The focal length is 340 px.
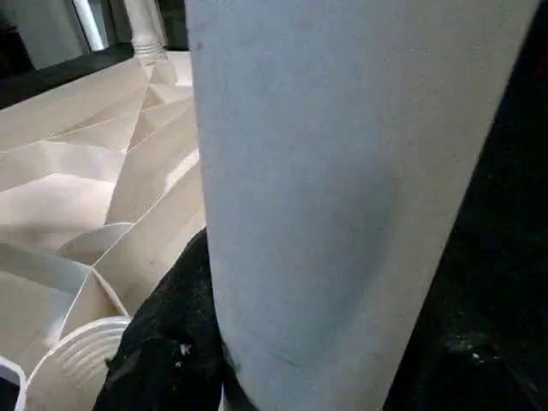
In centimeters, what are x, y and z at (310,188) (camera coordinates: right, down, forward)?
(0.5, -0.3, 4.8)

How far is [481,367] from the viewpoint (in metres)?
0.060

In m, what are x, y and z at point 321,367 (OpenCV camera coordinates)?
(0.009, 0.032, 0.066)

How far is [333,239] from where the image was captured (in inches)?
2.02

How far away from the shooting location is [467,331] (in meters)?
0.065

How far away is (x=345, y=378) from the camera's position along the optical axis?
69 mm

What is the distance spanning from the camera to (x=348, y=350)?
0.211 ft

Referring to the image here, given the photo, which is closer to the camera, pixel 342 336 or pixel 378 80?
pixel 378 80

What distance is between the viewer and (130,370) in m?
0.060

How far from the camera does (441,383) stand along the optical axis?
0.213 feet

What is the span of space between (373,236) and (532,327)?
25.5 centimetres

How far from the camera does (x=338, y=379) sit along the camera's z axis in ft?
0.225

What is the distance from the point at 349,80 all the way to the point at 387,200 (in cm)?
1.8

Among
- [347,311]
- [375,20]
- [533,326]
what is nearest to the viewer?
[375,20]

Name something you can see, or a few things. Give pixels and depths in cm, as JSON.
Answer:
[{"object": "leg", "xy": [342, 189], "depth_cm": 4.8}]

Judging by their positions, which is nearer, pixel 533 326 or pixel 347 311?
pixel 347 311

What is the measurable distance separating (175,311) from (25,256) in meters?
0.283

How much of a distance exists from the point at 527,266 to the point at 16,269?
0.436m
